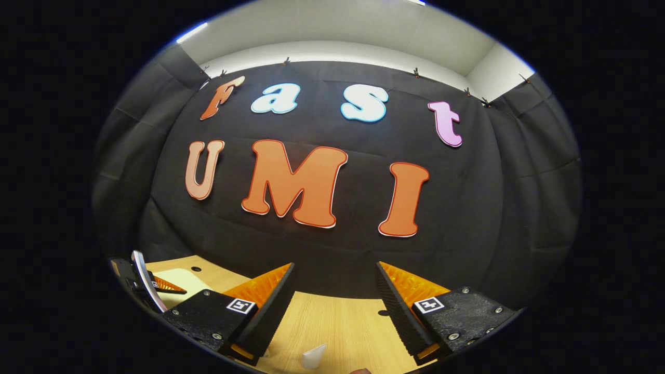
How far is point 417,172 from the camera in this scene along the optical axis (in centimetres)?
48.2

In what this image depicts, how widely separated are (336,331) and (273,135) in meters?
0.75

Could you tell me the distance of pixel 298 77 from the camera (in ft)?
1.63

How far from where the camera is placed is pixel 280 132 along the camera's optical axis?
50.0 cm

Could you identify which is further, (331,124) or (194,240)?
(194,240)

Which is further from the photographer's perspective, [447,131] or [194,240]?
[194,240]

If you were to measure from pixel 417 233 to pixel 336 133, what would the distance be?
1.464 feet

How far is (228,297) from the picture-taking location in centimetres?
6.3

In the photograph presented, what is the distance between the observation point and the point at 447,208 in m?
0.49

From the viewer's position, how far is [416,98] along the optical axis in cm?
46.6

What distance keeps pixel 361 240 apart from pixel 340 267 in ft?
0.41

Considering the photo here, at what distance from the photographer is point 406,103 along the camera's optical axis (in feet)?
1.54

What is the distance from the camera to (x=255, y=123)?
1.660 feet

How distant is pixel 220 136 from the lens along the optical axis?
518mm

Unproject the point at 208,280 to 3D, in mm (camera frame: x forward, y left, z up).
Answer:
(492, 503, -360)

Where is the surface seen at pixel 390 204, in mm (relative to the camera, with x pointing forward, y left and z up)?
(495, -180, -2)

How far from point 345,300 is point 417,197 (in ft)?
1.71

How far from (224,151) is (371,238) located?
0.62 meters

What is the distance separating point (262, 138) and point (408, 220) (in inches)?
22.17

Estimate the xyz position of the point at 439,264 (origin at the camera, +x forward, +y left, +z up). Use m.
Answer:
(0.509, -0.409, -0.258)
